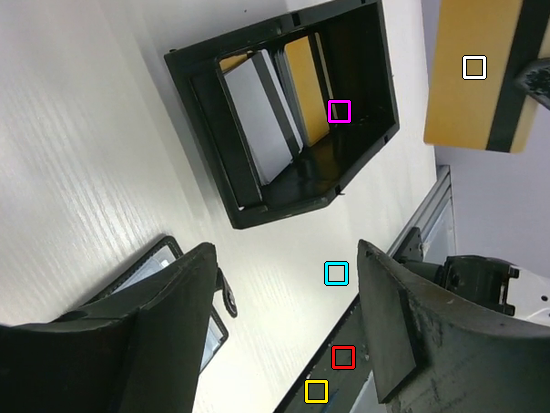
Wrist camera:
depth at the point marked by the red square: 43.3 cm
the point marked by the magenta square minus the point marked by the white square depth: 17.3 cm
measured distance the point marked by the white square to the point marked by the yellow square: 35.5 cm
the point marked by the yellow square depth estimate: 39.4 cm
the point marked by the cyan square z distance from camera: 41.3 cm
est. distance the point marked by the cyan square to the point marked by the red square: 11.0 cm
